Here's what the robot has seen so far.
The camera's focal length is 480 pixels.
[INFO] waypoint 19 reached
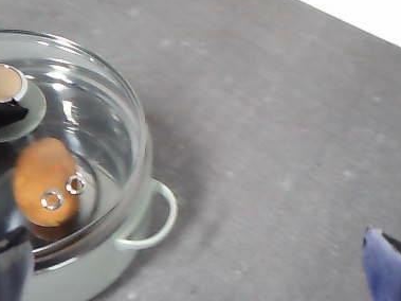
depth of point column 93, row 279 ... 0.45 m
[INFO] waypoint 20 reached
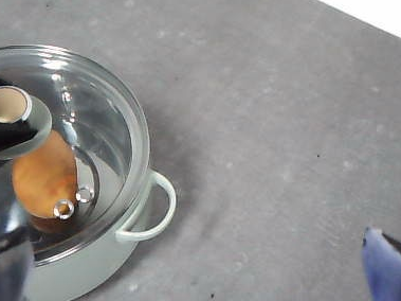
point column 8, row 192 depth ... 0.53 m
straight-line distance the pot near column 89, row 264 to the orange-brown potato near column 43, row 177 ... 0.09 m
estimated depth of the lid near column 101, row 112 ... 0.50 m
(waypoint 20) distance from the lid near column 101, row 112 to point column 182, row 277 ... 0.20 m
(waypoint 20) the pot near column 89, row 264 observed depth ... 0.43 m
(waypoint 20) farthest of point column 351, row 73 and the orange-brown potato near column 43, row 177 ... point column 351, row 73
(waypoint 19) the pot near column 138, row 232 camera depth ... 0.44 m
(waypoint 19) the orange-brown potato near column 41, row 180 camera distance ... 0.46 m
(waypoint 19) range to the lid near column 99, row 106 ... 0.50 m
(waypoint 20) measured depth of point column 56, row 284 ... 0.43 m
